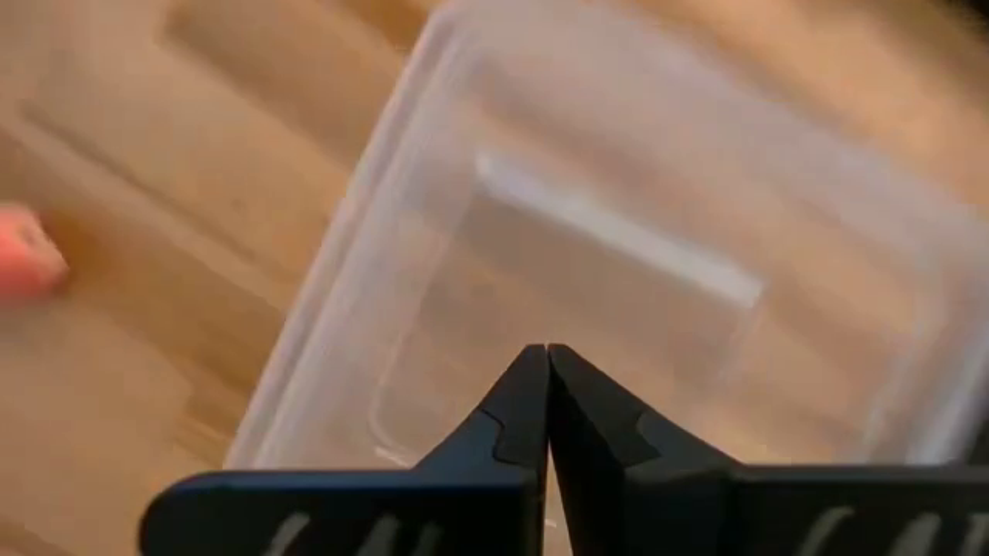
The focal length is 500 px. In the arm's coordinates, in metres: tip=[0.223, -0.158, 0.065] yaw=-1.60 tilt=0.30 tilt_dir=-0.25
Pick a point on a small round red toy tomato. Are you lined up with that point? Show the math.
Small round red toy tomato: pixel (33, 263)
Where the gripper would land: (512, 315)
Offset right in the picture ≈ -0.155 m
Offset up in the picture ≈ 0.019 m
Picture right, in the arm's axes = (cos(yaw), sin(yaw)) = (cos(-1.60), sin(-1.60)) = (-0.029, -1.000)
Picture up, in the arm's axes = (-sin(yaw), cos(yaw)) = (1.000, -0.029)
Move = offset right × picture right + offset up × picture up = -0.155 × (-0.029, -1.000) + 0.019 × (1.000, -0.029) = (0.023, 0.154) m
Target = tip + move = (0.223, -0.158) + (0.023, 0.154) = (0.246, -0.004) m
Distance to move = √(0.023² + 0.154²) = 0.156 m
Lined up (within 0.02 m)? 0.156 ≥ 0.02, so no
